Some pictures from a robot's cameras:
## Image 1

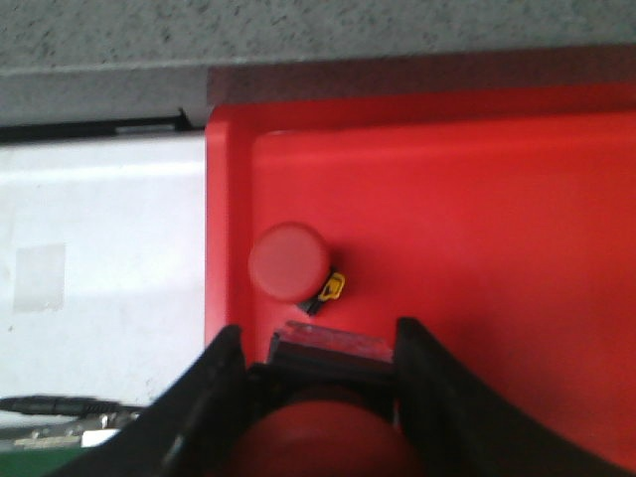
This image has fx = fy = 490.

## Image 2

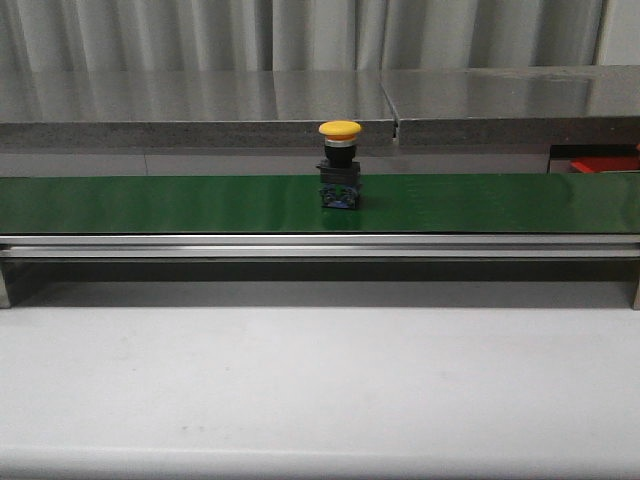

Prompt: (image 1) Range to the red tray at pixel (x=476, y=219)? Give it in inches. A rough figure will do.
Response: 12 inches

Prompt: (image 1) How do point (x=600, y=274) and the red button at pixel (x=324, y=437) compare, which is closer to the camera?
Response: The red button at pixel (x=324, y=437)

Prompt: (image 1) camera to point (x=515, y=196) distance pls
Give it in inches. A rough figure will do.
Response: 12 inches

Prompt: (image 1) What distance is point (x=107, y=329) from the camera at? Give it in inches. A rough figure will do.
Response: 12 inches

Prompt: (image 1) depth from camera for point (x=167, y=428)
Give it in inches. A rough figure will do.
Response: 3 inches

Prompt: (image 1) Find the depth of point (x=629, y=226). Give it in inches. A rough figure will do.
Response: 12 inches

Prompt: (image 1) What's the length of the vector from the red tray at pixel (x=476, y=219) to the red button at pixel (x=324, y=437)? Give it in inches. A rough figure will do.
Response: 10 inches

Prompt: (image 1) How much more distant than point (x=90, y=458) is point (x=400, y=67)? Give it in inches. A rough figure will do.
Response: 7 inches

